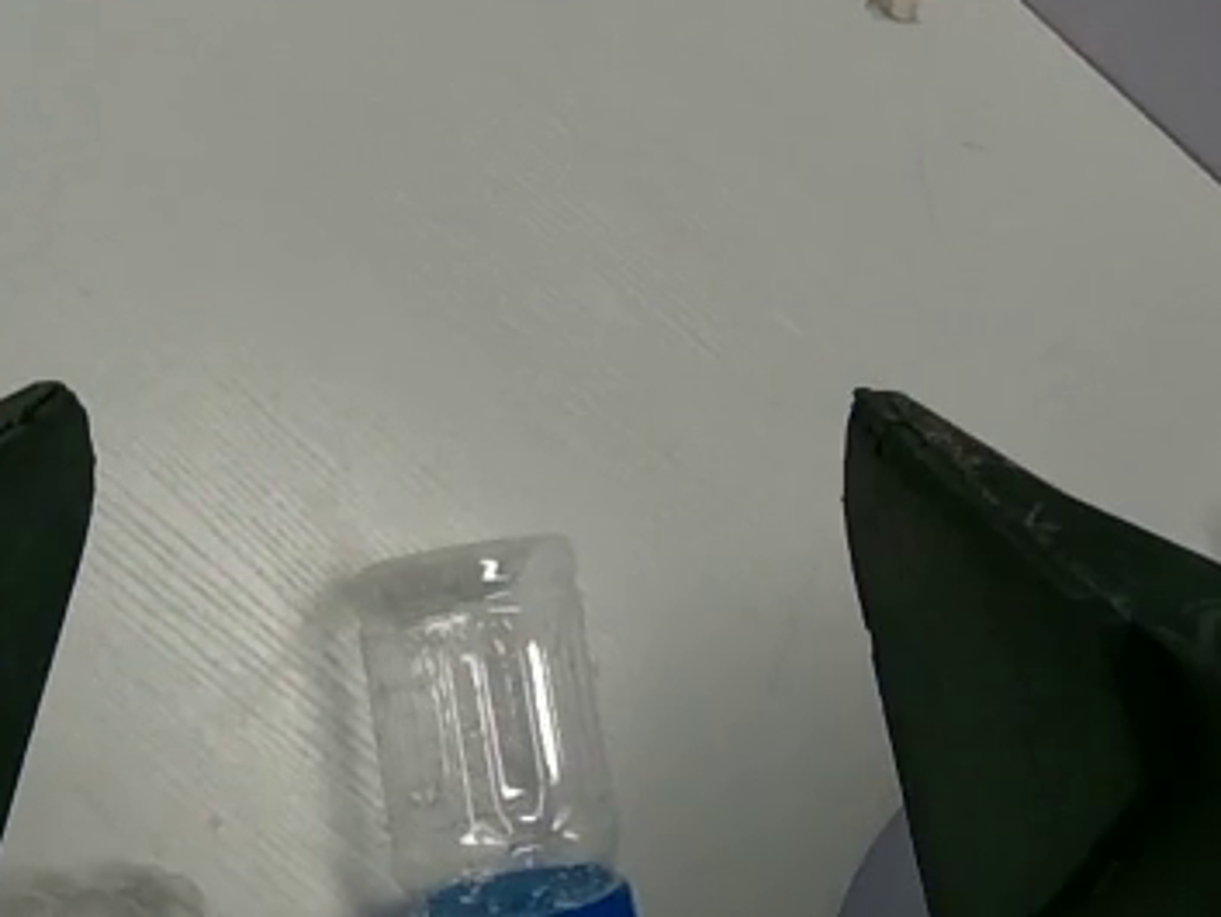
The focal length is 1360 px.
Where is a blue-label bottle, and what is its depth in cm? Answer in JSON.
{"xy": [492, 811], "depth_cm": 39.6}
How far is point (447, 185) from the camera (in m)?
0.471
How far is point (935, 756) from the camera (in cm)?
11.6
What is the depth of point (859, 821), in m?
0.442
